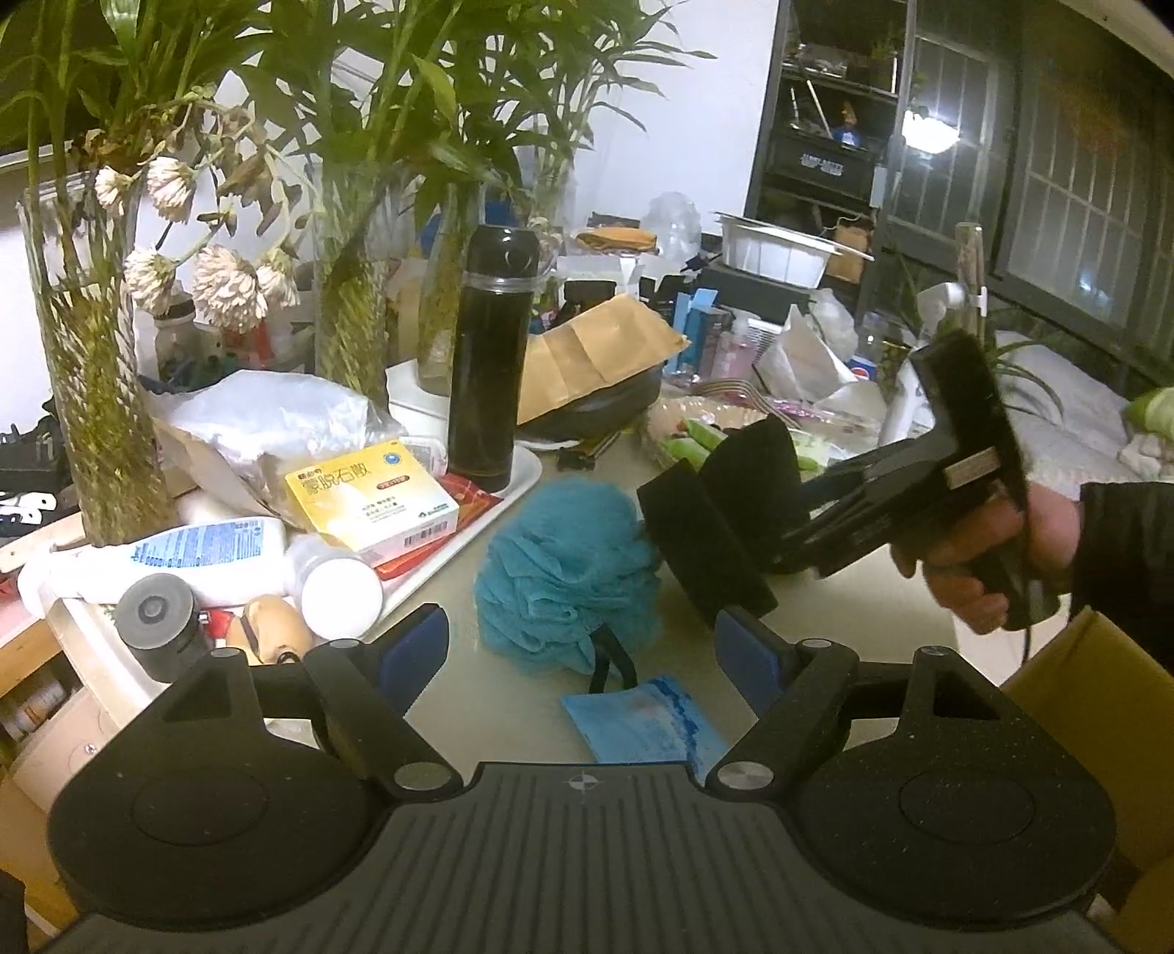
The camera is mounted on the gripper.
Does the right side of the frame lie nearer to the yellow medicine box seen at <374, 497> than the left side does?

No.

Suppose a laser rangefinder on the camera measures both. Which reflection returns sooner, the blue packet seen at <646, 720> or the black thermos?

The blue packet.

